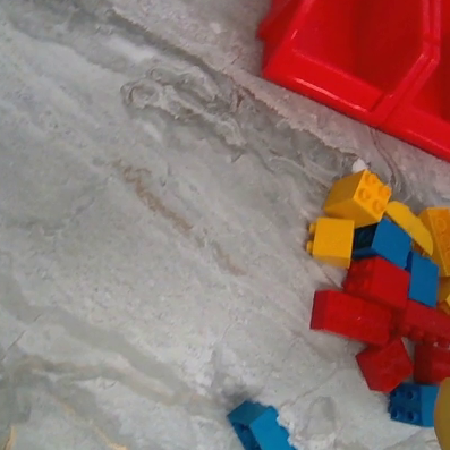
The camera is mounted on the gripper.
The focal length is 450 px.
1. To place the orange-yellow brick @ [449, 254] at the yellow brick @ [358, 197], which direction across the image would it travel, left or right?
left
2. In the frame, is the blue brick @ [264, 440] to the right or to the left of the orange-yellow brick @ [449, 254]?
left
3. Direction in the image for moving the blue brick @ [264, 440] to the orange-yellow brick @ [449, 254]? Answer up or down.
up
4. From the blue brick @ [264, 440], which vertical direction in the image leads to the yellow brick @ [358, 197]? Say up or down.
up
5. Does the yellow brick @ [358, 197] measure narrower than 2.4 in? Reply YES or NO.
YES.
